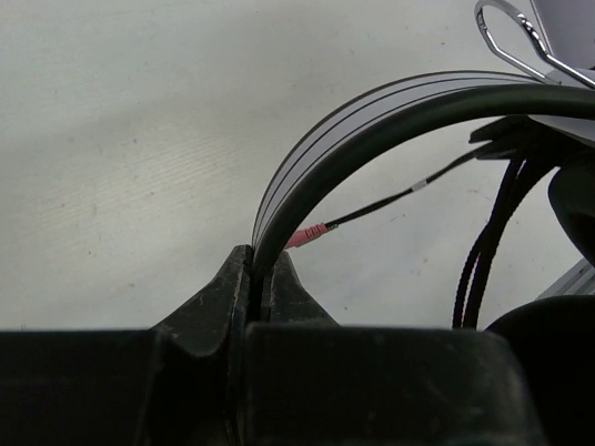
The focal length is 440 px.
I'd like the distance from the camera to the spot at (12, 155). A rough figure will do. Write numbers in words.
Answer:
Two hundred fifty-nine millimetres.
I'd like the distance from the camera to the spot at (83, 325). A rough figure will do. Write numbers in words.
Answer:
Two hundred seventy millimetres.
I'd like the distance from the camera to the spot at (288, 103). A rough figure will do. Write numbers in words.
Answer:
Three hundred sixty-one millimetres.
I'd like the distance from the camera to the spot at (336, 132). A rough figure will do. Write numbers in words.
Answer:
One hundred sixteen millimetres.
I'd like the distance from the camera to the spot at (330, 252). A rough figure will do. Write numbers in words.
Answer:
Three hundred sixty-seven millimetres.
